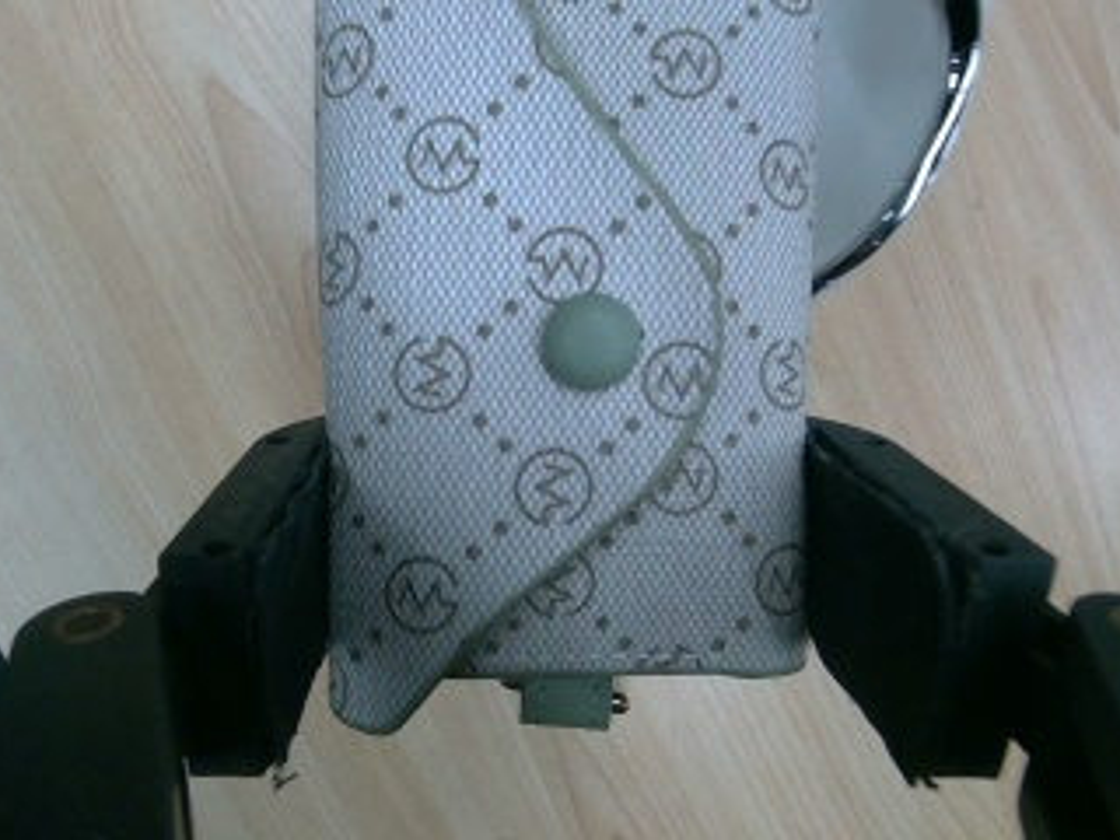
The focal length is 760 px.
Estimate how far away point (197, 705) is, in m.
0.069
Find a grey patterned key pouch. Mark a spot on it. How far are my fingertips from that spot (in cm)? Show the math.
Where the fingertips would meet: at (562, 463), depth ≈ 11.2 cm
Grey patterned key pouch: at (568, 138), depth ≈ 8.3 cm
Ahead = object depth - fingertip depth = 8.3 - 11.2 = -2.9 cm
Right of the fingertips ≈ -0.2 cm
Down from the fingertips ≈ -3.7 cm
Distance = sqrt(ahead^2 + right^2 + down^2) = sqrt((-2.9)^2 + (-0.2)^2 + (-3.7)^2) = 4.7 cm
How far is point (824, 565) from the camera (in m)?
0.085
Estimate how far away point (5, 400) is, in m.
0.218
